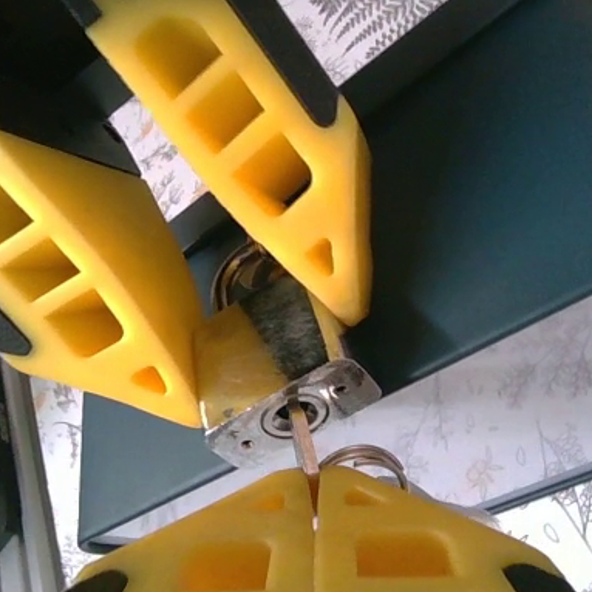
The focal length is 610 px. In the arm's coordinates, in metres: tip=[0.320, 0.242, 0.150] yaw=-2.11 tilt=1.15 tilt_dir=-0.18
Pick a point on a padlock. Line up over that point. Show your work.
Padlock: pixel (271, 370)
Going straight down, the gripper lands at: (587, 576)
Gap right in the picture ≈ -0.004 m
Gap up in the picture ≈ 0.020 m
Picture right, in the arm's axes = (cos(yaw), sin(yaw)) = (cos(-2.11), sin(-2.11)) = (-0.513, -0.858)
Picture up, in the arm's axes = (-sin(yaw), cos(yaw)) = (0.858, -0.513)
Move = gap right × picture right + gap up × picture up = -0.004 × (-0.513, -0.858) + 0.020 × (0.858, -0.513) = (0.019, -0.007) m
Goal = tip + move = (0.320, 0.242) + (0.019, -0.007) = (0.339, 0.235) m
Distance to move = √(0.019² + (-0.007)²) = 0.02025 m
Lined up before moving (within 0.02 m)? 0.02025 ≥ 0.02, so no
